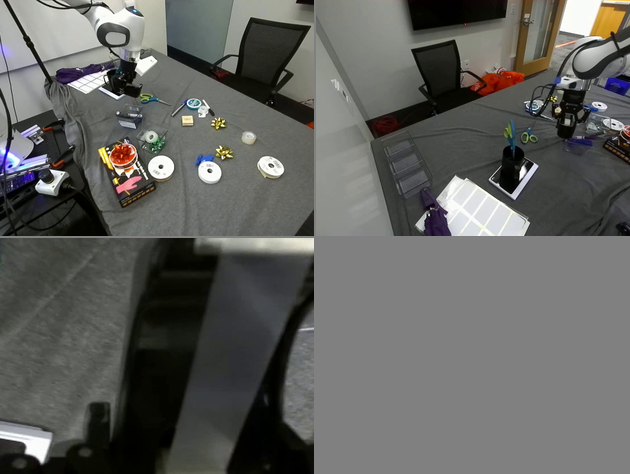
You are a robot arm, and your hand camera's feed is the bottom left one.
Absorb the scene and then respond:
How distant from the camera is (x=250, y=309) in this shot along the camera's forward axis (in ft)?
0.326

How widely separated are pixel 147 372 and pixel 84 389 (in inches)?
8.46

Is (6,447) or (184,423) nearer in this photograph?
(184,423)

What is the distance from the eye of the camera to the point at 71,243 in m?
0.258

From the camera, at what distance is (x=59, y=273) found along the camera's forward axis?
0.873 feet

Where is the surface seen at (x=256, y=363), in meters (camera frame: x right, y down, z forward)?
(0.025, 0.002, 0.110)

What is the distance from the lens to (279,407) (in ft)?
0.414

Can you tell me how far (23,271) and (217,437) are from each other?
18.7 cm

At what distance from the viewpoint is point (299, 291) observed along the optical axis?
9.6 centimetres

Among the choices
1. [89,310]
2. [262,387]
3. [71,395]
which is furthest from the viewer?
[71,395]

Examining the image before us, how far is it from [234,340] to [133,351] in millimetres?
25

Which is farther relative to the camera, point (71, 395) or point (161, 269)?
point (71, 395)

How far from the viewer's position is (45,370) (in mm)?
303

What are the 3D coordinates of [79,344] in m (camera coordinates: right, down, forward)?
(-0.056, -0.008, 0.296)

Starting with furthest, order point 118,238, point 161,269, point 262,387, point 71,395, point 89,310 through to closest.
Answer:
point 71,395 → point 89,310 → point 118,238 → point 262,387 → point 161,269

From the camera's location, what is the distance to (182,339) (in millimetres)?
105

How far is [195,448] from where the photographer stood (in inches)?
4.96

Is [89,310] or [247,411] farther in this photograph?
[89,310]

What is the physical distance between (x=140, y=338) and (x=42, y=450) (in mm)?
259

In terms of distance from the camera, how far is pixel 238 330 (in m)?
0.103

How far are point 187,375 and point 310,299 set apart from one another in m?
0.034

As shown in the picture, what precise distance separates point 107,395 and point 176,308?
234 millimetres

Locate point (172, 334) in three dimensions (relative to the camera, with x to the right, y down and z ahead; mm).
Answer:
(4, -5, 104)
